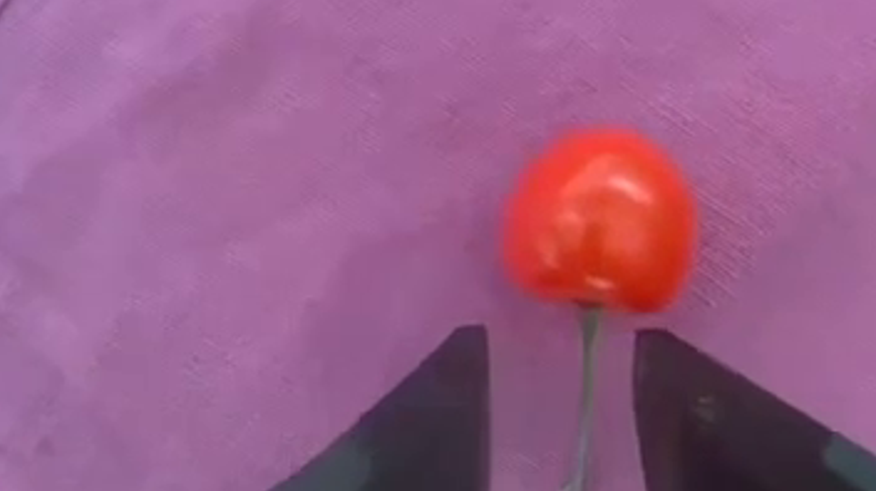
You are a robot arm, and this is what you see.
What left-right and up-down translation of the end effector aligns it with the red cherry at (601, 221), leaving depth alone? I need it in centimetres. Return JSON. Positive means right and down.

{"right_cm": 0.2, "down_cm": -2.2}

depth of the red cherry at (601, 221)
I need it in centimetres. Return JSON.

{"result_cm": 10.1}

